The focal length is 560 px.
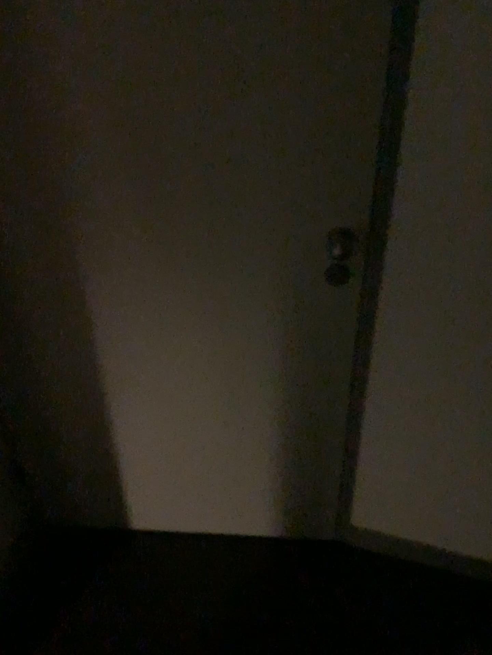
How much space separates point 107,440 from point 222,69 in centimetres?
102

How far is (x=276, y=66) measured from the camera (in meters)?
0.99

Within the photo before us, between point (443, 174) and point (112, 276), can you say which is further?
point (112, 276)

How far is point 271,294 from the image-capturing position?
1.25 meters

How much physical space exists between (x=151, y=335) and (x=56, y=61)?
616 mm

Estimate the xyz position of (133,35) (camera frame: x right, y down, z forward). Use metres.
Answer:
(-0.20, -0.50, 0.98)

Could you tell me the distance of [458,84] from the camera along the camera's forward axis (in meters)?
0.97

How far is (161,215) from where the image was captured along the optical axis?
1.17m

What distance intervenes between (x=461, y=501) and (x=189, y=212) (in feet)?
3.42

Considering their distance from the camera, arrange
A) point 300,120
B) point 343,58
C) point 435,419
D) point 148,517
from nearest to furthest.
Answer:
point 343,58 → point 300,120 → point 435,419 → point 148,517

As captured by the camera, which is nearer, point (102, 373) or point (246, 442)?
point (102, 373)

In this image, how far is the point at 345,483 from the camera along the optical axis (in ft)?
5.19

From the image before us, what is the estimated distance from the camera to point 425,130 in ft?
3.37

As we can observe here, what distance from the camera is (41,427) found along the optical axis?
155cm

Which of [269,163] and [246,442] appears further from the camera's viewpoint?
[246,442]

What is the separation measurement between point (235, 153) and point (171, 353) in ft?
1.71

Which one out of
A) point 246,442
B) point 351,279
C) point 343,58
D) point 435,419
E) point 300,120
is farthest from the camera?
point 246,442

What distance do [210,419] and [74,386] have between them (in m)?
0.37

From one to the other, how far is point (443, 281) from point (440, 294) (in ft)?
0.10

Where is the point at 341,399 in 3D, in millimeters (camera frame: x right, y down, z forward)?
(242, 199, 1405)

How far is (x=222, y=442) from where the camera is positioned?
1.52 metres

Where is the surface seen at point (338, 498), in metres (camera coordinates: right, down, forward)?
(0.27, 0.52, 1.62)

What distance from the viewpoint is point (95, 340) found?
53.7 inches
